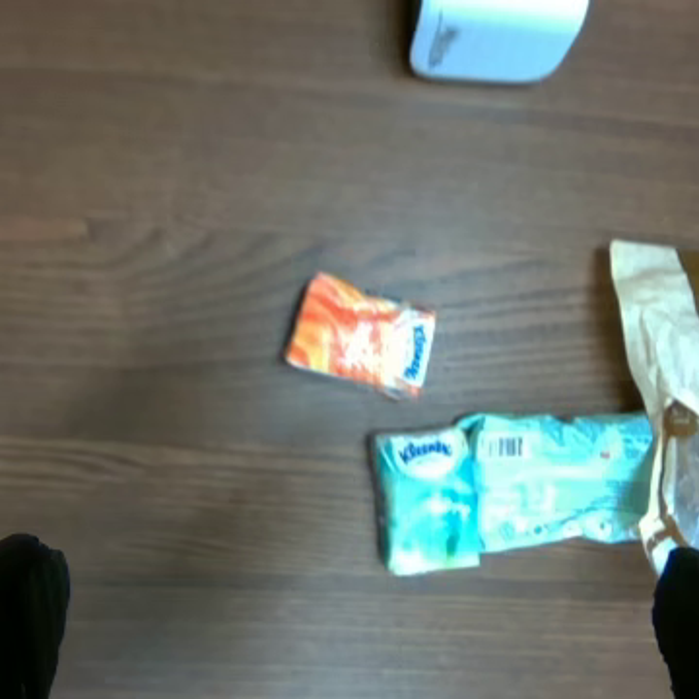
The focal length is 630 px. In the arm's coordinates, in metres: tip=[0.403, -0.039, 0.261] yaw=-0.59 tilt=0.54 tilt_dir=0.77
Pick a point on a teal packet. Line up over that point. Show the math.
Teal packet: pixel (428, 498)
Going straight down, the gripper lands at: (294, 445)
Error right in the picture ≈ 0.070 m
Error up in the picture ≈ -0.025 m
Picture right, in the arm's axes = (cos(yaw), sin(yaw)) = (cos(-0.59), sin(-0.59)) = (0.831, -0.556)
Picture up, in the arm's axes = (-sin(yaw), cos(yaw)) = (0.556, 0.831)
Move = error right × picture right + error up × picture up = 0.070 × (0.831, -0.556) + (-0.025) × (0.556, 0.831) = (0.044, -0.060) m
Target = tip + move = (0.403, -0.039) + (0.044, -0.060) = (0.447, -0.099) m
Distance to move = √(0.044² + (-0.060)²) = 0.074 m
Lined up before the move (within 0.02 m)? 0.074 ≥ 0.02, so no
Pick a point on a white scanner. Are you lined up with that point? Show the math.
White scanner: pixel (484, 39)
Going straight down, the gripper lands at: (294, 445)
Error right in the picture ≈ 0.097 m
Error up in the picture ≈ 0.224 m
Picture right, in the arm's axes = (cos(yaw), sin(yaw)) = (cos(-0.59), sin(-0.59)) = (0.831, -0.556)
Picture up, in the arm's axes = (-sin(yaw), cos(yaw)) = (0.556, 0.831)
Move = error right × picture right + error up × picture up = 0.097 × (0.831, -0.556) + 0.224 × (0.556, 0.831) = (0.205, 0.132) m
Target = tip + move = (0.403, -0.039) + (0.205, 0.132) = (0.608, 0.093) m
Distance to move = √(0.205² + 0.132²) = 0.244 m
Lined up (within 0.02 m)? 0.244 ≥ 0.02, so no
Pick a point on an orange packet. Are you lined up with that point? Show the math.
Orange packet: pixel (364, 336)
Going straight down, the gripper lands at: (294, 445)
Error right in the picture ≈ 0.034 m
Error up in the picture ≈ 0.060 m
Picture right, in the arm's axes = (cos(yaw), sin(yaw)) = (cos(-0.59), sin(-0.59)) = (0.831, -0.556)
Picture up, in the arm's axes = (-sin(yaw), cos(yaw)) = (0.556, 0.831)
Move = error right × picture right + error up × picture up = 0.034 × (0.831, -0.556) + 0.060 × (0.556, 0.831) = (0.062, 0.031) m
Target = tip + move = (0.403, -0.039) + (0.062, 0.031) = (0.465, -0.008) m
Distance to move = √(0.062² + 0.031²) = 0.069 m
Lined up (within 0.02 m)? 0.069 ≥ 0.02, so no
